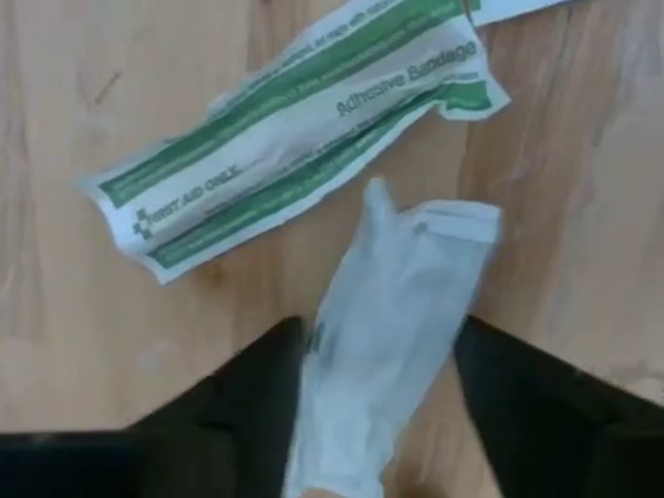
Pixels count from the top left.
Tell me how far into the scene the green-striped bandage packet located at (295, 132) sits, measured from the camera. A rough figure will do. 8 cm
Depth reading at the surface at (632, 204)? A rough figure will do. 9 cm
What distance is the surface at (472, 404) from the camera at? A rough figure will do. 9 cm
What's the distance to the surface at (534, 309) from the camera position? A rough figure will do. 10 cm
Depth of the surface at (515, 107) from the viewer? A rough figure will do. 9 cm
